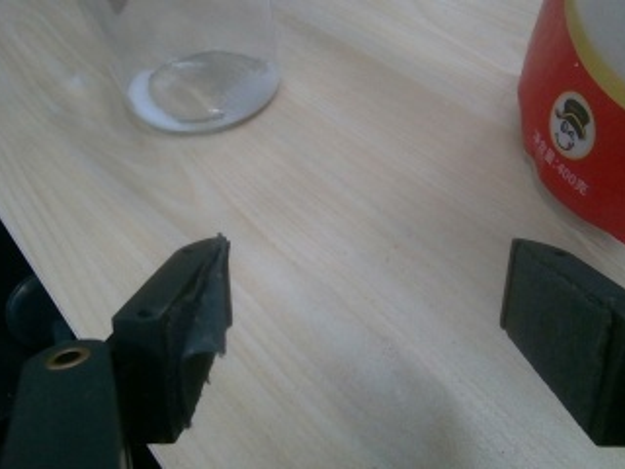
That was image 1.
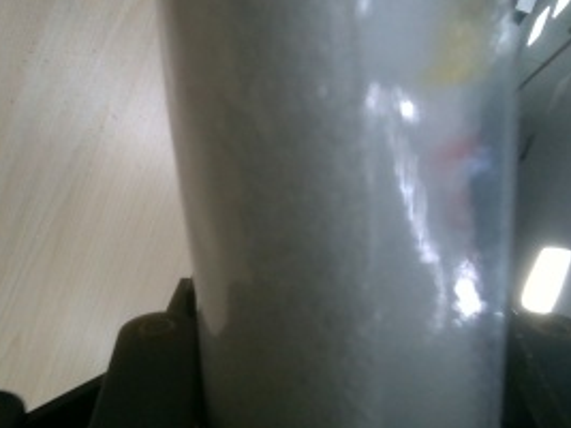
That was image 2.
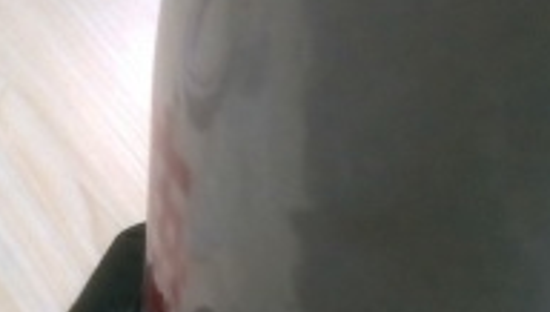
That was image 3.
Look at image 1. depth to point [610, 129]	12.6 centimetres
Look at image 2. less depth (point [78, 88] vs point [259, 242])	point [259, 242]
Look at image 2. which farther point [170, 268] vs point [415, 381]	point [170, 268]
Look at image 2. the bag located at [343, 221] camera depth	5.8 centimetres
